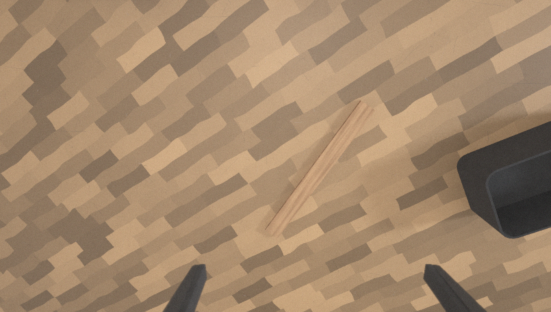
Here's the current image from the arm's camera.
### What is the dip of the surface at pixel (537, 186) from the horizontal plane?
0°

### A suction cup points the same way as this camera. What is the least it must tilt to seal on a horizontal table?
17°

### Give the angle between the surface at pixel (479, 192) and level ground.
90°

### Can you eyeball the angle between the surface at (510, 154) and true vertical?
0°

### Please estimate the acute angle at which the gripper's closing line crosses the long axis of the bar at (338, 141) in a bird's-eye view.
56°

